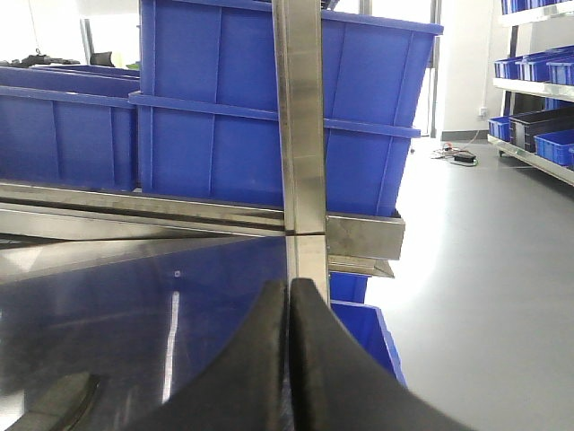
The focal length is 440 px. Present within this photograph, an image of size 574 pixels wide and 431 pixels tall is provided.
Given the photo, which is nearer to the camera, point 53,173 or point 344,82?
point 344,82

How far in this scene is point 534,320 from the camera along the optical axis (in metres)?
2.031

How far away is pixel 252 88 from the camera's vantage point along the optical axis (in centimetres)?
71.0

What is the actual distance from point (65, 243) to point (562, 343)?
1978mm

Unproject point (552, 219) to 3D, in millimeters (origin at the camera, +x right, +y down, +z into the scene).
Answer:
(1806, 124, 3055)

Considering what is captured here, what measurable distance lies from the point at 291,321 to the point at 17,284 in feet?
1.873

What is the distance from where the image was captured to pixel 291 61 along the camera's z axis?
1.965 ft

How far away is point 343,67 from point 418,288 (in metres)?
1.874

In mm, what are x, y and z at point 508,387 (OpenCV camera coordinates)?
(815, 689, 1649)

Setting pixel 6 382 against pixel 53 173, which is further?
pixel 53 173

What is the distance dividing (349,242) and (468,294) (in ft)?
5.782

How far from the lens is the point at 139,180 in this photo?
82.4cm

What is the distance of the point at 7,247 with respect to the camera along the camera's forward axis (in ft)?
2.232

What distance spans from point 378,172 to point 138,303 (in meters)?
0.444

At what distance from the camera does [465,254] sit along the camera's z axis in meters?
2.659

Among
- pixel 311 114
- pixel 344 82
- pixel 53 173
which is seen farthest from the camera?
pixel 53 173

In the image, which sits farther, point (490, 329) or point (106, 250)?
point (490, 329)

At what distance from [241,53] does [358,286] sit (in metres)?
0.940

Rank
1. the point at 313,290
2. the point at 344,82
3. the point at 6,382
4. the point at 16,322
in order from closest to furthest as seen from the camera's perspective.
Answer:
1. the point at 313,290
2. the point at 6,382
3. the point at 16,322
4. the point at 344,82

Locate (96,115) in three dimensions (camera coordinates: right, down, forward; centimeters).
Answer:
(-33.4, -15.0, 77.0)

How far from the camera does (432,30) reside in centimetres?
66.2

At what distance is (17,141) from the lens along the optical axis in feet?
2.593

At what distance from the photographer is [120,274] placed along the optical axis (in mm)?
574
